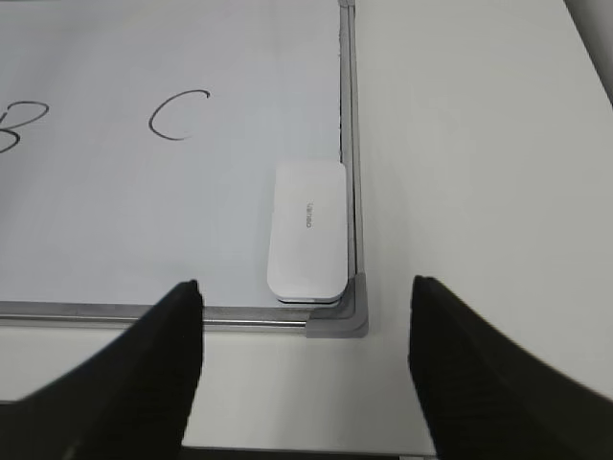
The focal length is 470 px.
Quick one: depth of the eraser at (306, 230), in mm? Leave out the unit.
381
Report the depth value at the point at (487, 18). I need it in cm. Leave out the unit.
56.2
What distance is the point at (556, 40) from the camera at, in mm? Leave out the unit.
537
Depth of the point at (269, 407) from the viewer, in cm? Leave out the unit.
33.8
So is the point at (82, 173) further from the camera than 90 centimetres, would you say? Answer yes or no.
No.
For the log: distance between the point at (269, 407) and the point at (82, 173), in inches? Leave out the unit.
11.1
